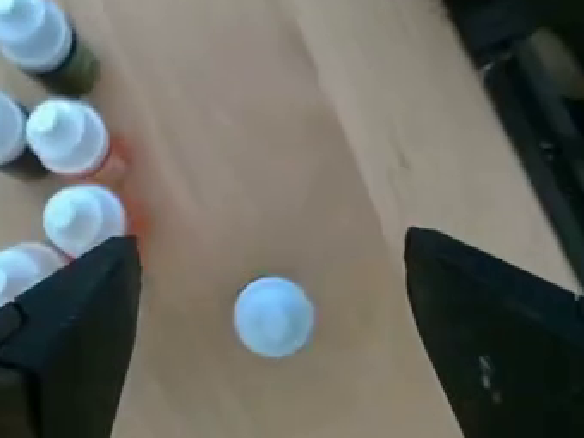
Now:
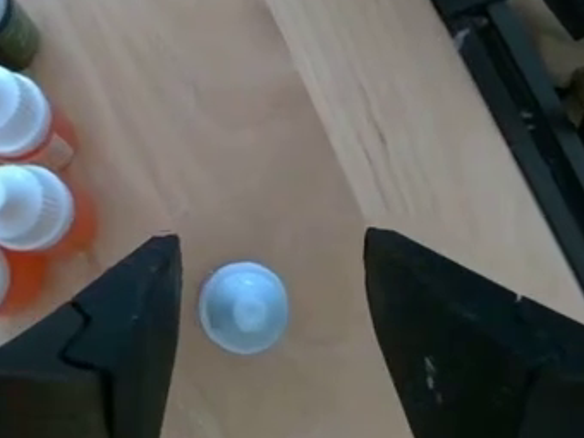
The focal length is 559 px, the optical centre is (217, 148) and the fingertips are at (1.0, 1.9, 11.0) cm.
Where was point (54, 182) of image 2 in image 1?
[111, 202]
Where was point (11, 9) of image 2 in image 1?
[75, 43]
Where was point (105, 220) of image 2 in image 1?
[153, 232]
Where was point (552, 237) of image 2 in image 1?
[564, 261]
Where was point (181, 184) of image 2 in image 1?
[220, 200]
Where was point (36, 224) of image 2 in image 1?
[97, 238]
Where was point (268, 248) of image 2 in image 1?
[298, 262]
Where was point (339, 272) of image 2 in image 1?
[366, 282]
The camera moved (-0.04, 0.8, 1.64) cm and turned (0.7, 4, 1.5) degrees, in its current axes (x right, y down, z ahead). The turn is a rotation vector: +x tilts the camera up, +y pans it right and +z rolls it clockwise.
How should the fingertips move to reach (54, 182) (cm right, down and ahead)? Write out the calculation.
Match in image 1: (111, 202)
Lens distortion: small
Without the rotation = (111, 202) rotated by (-0.7, -4, -1.5) degrees = (71, 213)
Disparity in y = 213 − 182 = 31 px
Pixels from centre = 213 − 148 = 65 px
Depth = (focal length × move down − pixels from centre × move ahead) ÷ disparity = (559 × 0.8 − 65 × 1.64) ÷ 31 = (447.2 − 106.6) ÷ 31 = 340.6 ÷ 31 = 11.0 cm
Right of the camera = (x − centre x) × depth ÷ focal length = (54 − 217) × 11.0 ÷ 559 = -3.2 cm
Down from the camera = (y − centre y) × depth ÷ focal length = (182 − 148) × 11.0 ÷ 559 = 0.7 cm
From the fingertips = (right, down, depth) − fingertips = (-3.2, 0.7, 11.0) − (1.0, 1.9, 11.0) = (-4.2, -1.2, 0.0) cm
If I closed now, would that point be between the fingertips? maybe
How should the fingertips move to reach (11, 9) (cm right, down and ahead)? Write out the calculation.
Match in image 1: (75, 43)
Lens distortion: small
Without the rotation = (75, 43) rotated by (-0.7, -4, -1.5) degrees = (30, 52)
Disparity in y = 52 − 9 = 43 px
Pixels from centre = 52 − 148 = -96 px
Depth = (focal length × move down − pixels from centre × move ahead) ÷ disparity = (559 × 0.8 − (-96) × 1.64) ÷ 43 = (447.2 − (-157.44)) ÷ 43 = 604.64 ÷ 43 = 14.1 cm
Right of the camera = (x − centre x) × depth ÷ focal length = (11 − 217) × 14.1 ÷ 559 = -5.2 cm
Down from the camera = (y − centre y) × depth ÷ focal length = (9 − 148) × 14.1 ÷ 559 = -3.5 cm
From the fingertips = (right, down, depth) − fingertips = (-5.2, -3.5, 14.1) − (1.0, 1.9, 11.0) = (-6.2, -5.4, 3.1) cm
If I closed now, would that point be between the fingertips? no
